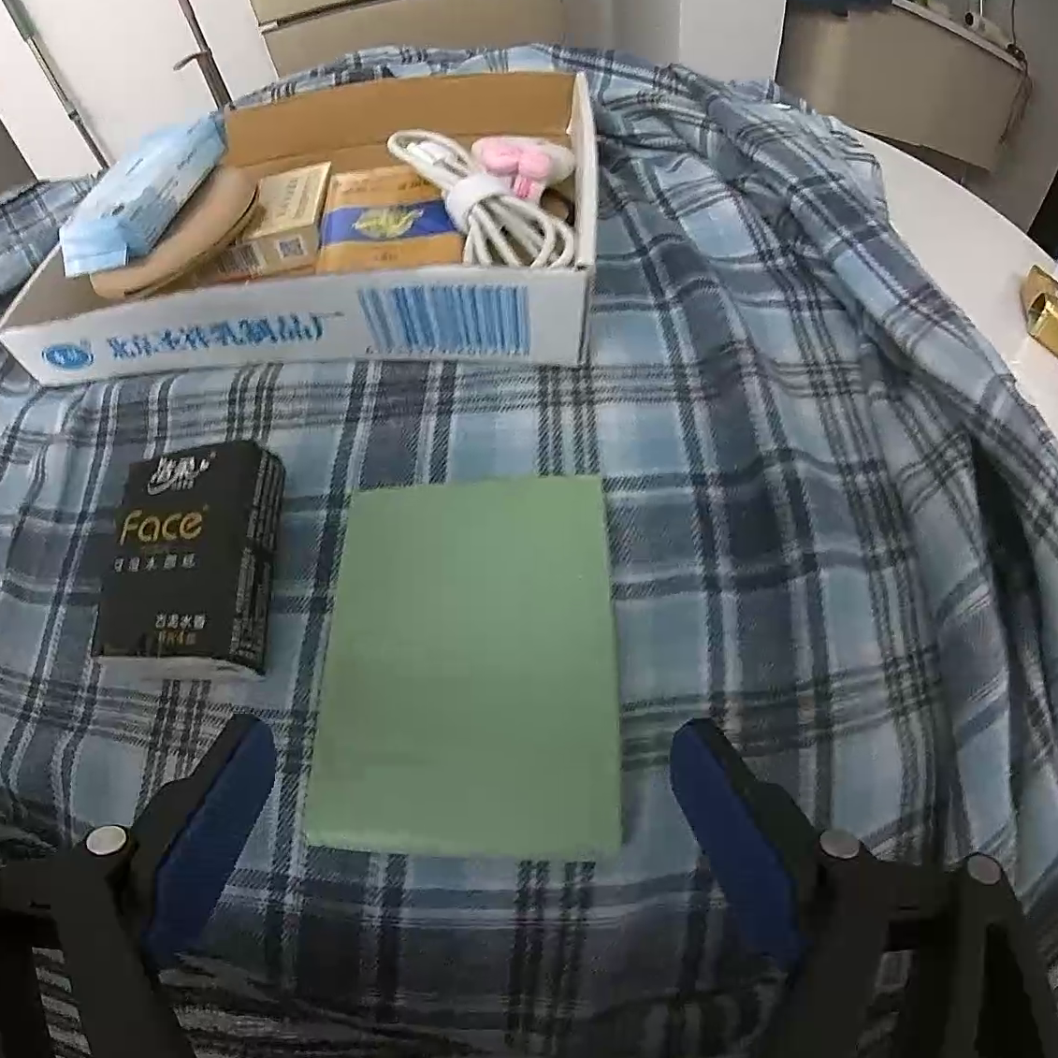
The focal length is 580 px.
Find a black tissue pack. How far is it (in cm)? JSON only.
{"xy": [190, 566], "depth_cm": 13.5}
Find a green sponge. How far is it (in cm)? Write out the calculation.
Location: (471, 664)
Edge pixels: (321, 671), (618, 667)
Size in the image = √((618 − 321)² + (671 − 667)²) = 297 px
True size ≈ 7.2 cm
Depth = focal length × true size / size in the image = 580 × 7.2 / 297 = 14.1 cm
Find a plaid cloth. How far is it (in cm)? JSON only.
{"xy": [798, 505], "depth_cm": 13.2}
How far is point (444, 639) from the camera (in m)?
0.136
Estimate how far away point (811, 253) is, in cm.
16.5
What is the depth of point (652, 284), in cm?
18.5
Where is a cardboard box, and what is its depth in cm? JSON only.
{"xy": [321, 327], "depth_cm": 16.5}
